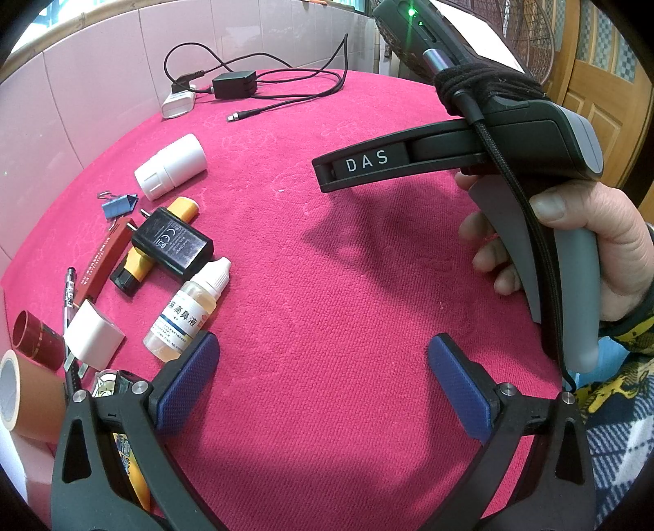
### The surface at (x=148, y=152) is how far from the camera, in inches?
About 9.3 in from the camera.

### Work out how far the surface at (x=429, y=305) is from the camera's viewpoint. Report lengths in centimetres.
12.5 cm, roughly.

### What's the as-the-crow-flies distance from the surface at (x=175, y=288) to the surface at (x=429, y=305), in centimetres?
Straight line: 14.3 cm.

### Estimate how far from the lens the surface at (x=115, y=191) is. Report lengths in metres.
Approximately 0.192 m.

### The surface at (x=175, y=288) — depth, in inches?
That's 5.1 in.

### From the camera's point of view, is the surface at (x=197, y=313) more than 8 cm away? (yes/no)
yes

